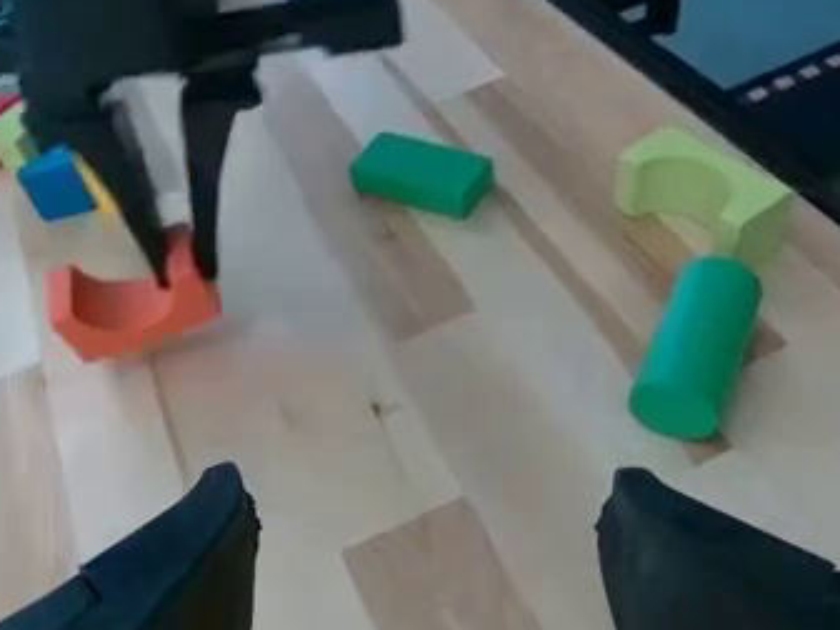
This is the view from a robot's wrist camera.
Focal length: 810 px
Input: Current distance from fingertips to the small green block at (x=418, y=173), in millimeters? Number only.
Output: 274
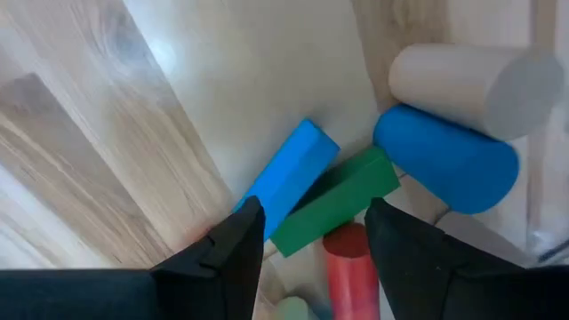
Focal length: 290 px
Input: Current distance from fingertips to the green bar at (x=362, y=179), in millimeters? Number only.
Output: 46
